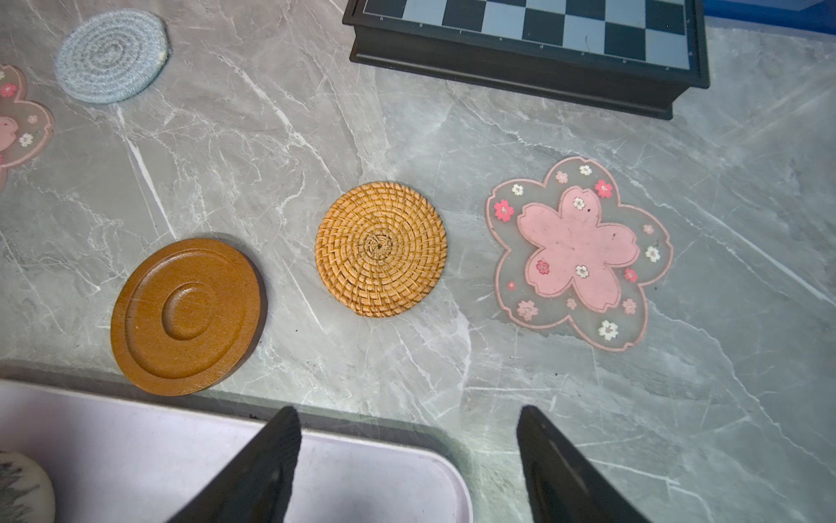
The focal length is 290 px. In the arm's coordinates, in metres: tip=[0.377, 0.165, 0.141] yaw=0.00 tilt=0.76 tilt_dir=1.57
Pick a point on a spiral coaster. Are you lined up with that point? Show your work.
Spiral coaster: pixel (111, 59)
Where the gripper would land, going straight down: (411, 383)
Gap right in the picture ≈ -0.294 m
Gap up in the picture ≈ 0.275 m
Picture right, in the arm's axes = (cos(yaw), sin(yaw)) = (cos(0.00), sin(0.00)) = (1.000, 0.000)
Picture up, in the arm's axes = (-sin(yaw), cos(yaw)) = (0.000, 1.000)
Move = gap right × picture right + gap up × picture up = -0.294 × (1.000, 0.000) + 0.275 × (0.000, 1.000) = (-0.294, 0.275) m
Goal = tip + move = (0.377, 0.165) + (-0.294, 0.275) = (0.083, 0.440) m
Distance to move = √((-0.294)² + 0.275²) = 0.403 m
Lined up (within 0.02 m)? 0.403 ≥ 0.02, so no
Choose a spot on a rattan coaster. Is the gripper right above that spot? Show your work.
Rattan coaster: pixel (381, 236)
Where the gripper would land, going straight down: (411, 383)
Gap right in the picture ≈ -0.025 m
Gap up in the picture ≈ 0.106 m
Picture right, in the arm's axes = (cos(yaw), sin(yaw)) = (cos(0.00), sin(0.00)) = (1.000, 0.000)
Picture up, in the arm's axes = (-sin(yaw), cos(yaw)) = (0.000, 1.000)
Move = gap right × picture right + gap up × picture up = -0.025 × (1.000, 0.000) + 0.106 × (0.000, 1.000) = (-0.025, 0.106) m
Goal = tip + move = (0.377, 0.165) + (-0.025, 0.106) = (0.352, 0.271) m
Distance to move = √((-0.025)² + 0.106²) = 0.109 m
Lined up (within 0.02 m)? 0.109 ≥ 0.02, so no
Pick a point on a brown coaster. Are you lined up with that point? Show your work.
Brown coaster: pixel (190, 311)
Where the gripper would land, going straight down: (411, 383)
Gap right in the picture ≈ -0.173 m
Gap up in the picture ≈ 0.048 m
Picture right, in the arm's axes = (cos(yaw), sin(yaw)) = (cos(0.00), sin(0.00)) = (1.000, 0.000)
Picture up, in the arm's axes = (-sin(yaw), cos(yaw)) = (0.000, 1.000)
Move = gap right × picture right + gap up × picture up = -0.173 × (1.000, 0.000) + 0.048 × (0.000, 1.000) = (-0.173, 0.048) m
Goal = tip + move = (0.377, 0.165) + (-0.173, 0.048) = (0.204, 0.213) m
Distance to move = √((-0.173)² + 0.048²) = 0.180 m
Lined up (within 0.02 m)? 0.180 ≥ 0.02, so no
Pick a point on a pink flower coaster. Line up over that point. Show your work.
Pink flower coaster: pixel (588, 247)
Where the gripper would land, going straight down: (411, 383)
Gap right in the picture ≈ 0.149 m
Gap up in the picture ≈ 0.099 m
Picture right, in the arm's axes = (cos(yaw), sin(yaw)) = (cos(0.00), sin(0.00)) = (1.000, 0.000)
Picture up, in the arm's axes = (-sin(yaw), cos(yaw)) = (0.000, 1.000)
Move = gap right × picture right + gap up × picture up = 0.149 × (1.000, 0.000) + 0.099 × (0.000, 1.000) = (0.149, 0.099) m
Goal = tip + move = (0.377, 0.165) + (0.149, 0.099) = (0.526, 0.264) m
Distance to move = √(0.149² + 0.099²) = 0.179 m
Lined up already (within 0.02 m)? 0.179 ≥ 0.02, so no
